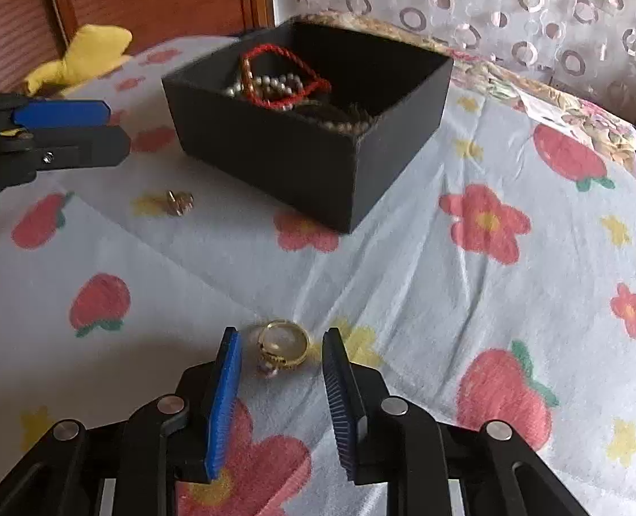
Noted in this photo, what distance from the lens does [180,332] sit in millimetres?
136

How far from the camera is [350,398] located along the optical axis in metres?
0.08

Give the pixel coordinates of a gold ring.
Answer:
(282, 344)

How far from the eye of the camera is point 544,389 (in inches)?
4.73

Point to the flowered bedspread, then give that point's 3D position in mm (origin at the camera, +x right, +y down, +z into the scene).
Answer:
(483, 324), at (73, 29, 140)

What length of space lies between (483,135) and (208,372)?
0.783ft

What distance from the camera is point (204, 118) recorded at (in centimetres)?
16.8

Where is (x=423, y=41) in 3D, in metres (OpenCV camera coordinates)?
(0.410, -0.793, 1.078)

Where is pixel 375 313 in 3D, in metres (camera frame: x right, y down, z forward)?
(0.024, 0.023, 0.143)

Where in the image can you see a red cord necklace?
(284, 89)

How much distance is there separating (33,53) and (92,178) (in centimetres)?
72.8

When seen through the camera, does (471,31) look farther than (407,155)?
Yes

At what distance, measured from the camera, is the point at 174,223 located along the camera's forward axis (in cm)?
17.3

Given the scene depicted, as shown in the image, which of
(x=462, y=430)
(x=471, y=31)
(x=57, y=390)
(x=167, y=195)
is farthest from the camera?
(x=471, y=31)

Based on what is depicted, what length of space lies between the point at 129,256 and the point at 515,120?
0.990ft

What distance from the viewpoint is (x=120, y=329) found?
0.14 m

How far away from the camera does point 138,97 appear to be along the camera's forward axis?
0.887 feet

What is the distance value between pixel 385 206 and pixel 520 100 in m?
0.84

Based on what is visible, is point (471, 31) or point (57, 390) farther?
point (471, 31)

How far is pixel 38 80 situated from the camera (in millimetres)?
428
